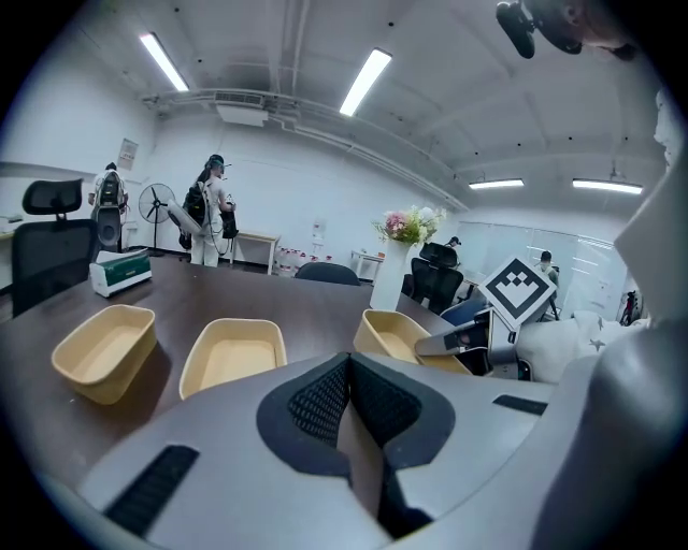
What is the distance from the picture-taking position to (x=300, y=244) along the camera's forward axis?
10.350 ft

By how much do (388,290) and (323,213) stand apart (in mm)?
3015

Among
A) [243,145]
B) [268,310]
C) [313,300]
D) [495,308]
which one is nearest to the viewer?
[495,308]

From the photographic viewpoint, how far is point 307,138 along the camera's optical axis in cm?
270.6

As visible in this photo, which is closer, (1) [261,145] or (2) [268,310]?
(2) [268,310]

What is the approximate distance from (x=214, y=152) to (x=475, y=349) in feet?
13.827

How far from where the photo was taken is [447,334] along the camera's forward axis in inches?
7.06

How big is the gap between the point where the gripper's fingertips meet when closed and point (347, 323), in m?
0.295

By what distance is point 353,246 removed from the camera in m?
3.495

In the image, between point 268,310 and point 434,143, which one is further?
point 434,143

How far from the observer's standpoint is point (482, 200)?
11.147 ft

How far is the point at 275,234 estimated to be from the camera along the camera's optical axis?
296.7cm

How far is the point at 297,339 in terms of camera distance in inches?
11.45

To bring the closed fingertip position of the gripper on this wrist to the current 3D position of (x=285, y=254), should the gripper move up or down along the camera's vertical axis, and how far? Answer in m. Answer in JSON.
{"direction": "up", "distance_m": 0.421}

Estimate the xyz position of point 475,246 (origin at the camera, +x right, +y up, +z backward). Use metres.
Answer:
(3.353, 0.703, -3.486)

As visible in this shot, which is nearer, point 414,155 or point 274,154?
point 274,154

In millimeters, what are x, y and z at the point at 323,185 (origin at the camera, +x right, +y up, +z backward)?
(-440, 1797, -3036)

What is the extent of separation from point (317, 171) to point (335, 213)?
0.943 metres

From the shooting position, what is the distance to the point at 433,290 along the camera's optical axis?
55.65 inches

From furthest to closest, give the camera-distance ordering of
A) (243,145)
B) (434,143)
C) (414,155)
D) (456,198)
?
(456,198)
(414,155)
(434,143)
(243,145)

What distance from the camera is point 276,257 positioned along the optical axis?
289.1 cm

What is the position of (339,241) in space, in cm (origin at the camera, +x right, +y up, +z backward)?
(-11.9, 69.1, -337.6)

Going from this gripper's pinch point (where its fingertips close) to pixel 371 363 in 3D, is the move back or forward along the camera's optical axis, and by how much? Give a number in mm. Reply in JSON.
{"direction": "back", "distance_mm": 19}

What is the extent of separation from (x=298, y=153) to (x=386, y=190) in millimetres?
2079

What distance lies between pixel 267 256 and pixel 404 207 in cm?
334.3

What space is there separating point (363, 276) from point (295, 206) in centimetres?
216.9

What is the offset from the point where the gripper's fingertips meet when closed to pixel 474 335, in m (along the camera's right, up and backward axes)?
(0.144, -0.019, -0.044)
